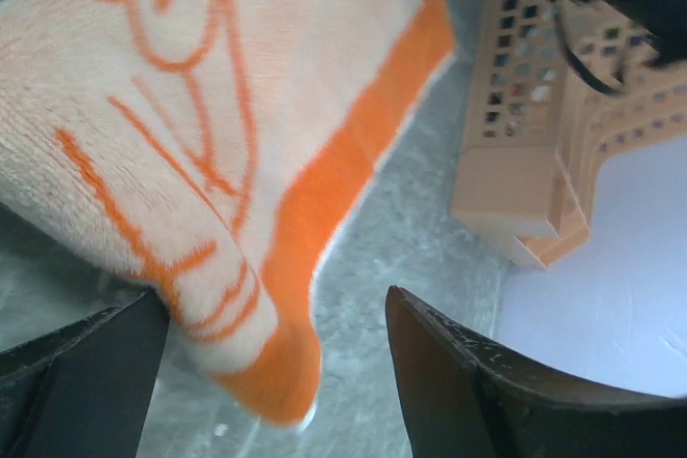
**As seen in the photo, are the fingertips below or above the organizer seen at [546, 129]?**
below

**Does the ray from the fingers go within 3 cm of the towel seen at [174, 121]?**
no

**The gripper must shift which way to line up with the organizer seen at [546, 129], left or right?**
right

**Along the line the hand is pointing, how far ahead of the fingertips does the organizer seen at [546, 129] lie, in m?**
0.260 m

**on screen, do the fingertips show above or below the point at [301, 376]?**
above

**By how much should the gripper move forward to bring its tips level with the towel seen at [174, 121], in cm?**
6.0 cm

